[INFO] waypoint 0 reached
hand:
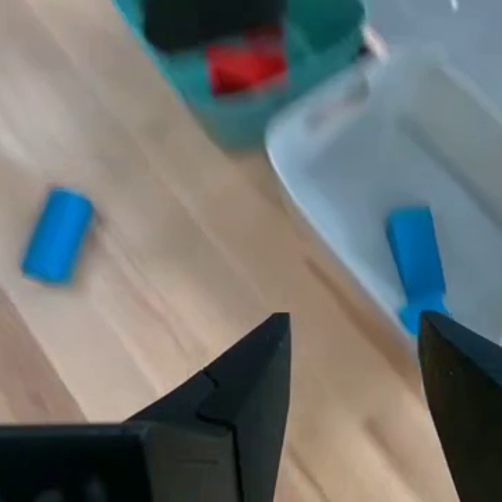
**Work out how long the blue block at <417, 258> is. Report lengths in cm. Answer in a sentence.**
I make the blue block at <417, 258> about 6.5 centimetres.

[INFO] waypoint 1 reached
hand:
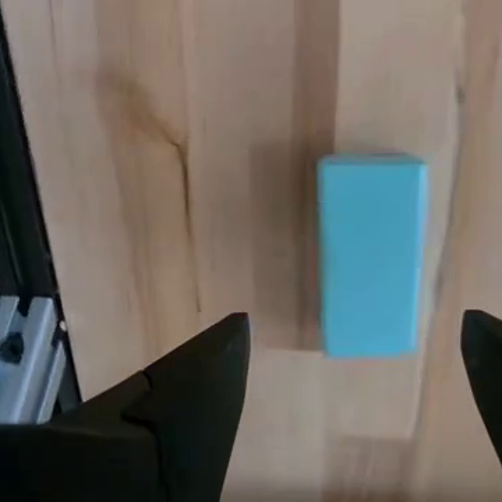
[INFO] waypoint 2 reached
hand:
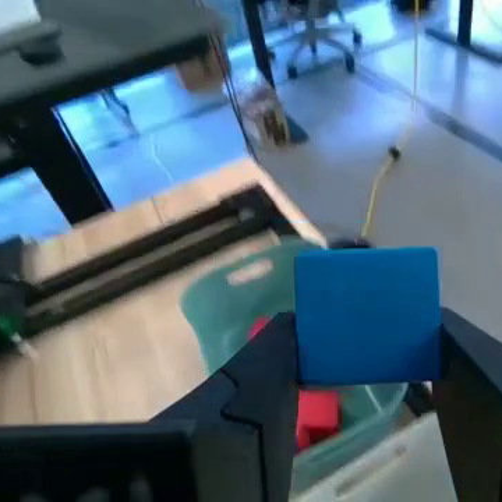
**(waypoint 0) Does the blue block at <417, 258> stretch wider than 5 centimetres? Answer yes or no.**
No.

